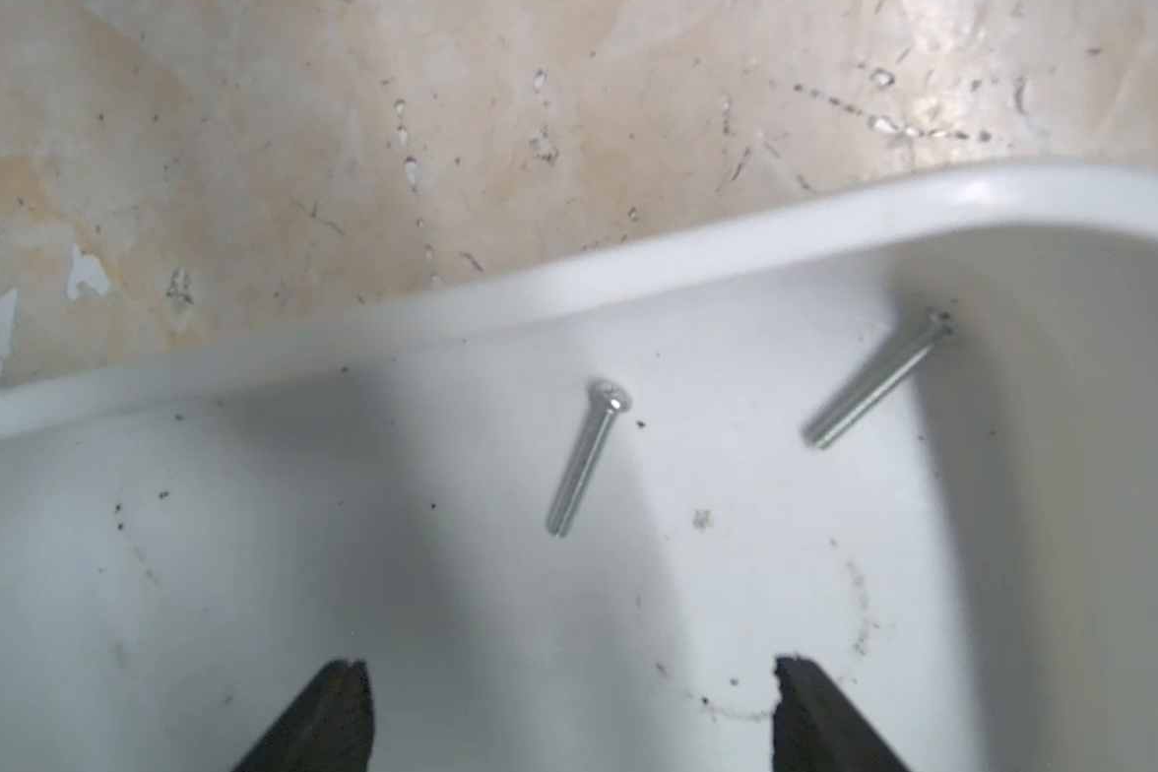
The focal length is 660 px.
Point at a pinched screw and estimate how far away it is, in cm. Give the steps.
Location: (608, 398)
Edge pixels: (546, 524), (616, 385)
Apparent size = √((616 − 546)² + (524 − 385)²) = 156 px
Actual size ≈ 3.3 cm
Distance = focal length × actual size ÷ apparent size = 660 × 3.3 ÷ 156 = 14.0 cm
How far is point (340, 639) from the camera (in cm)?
15.6
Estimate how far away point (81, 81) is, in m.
0.145
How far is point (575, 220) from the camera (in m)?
0.134
